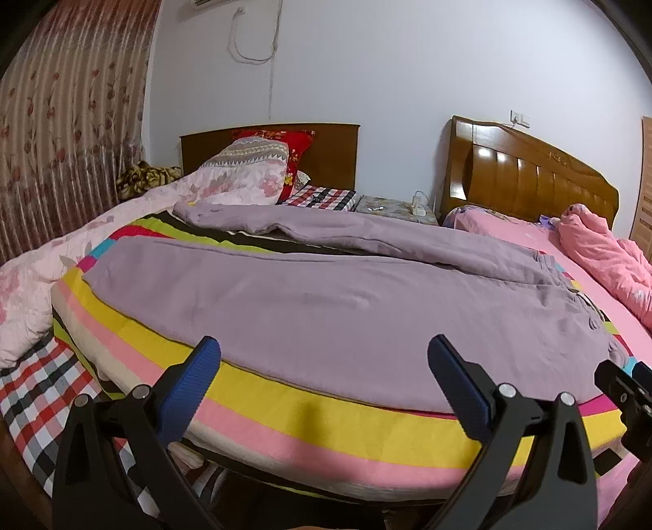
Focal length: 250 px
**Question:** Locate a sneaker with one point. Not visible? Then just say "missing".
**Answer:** missing

**Question:** depth of point (226, 430)
[cm] Roughly is fine. Don't use digits.
**Answer:** fifteen centimetres

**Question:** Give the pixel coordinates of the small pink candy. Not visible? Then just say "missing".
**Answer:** missing

**Question:** How far into the scene is the striped blanket at (326, 412), counting from the camera? [cm] Roughly is fine. Don't use digits. Not visible? Then just say "missing".
**Answer:** seventeen centimetres

**Question:** Point to a nightstand. Not visible? Then just say "missing".
**Answer:** (390, 208)

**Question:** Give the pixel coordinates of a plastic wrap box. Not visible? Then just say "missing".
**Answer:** missing

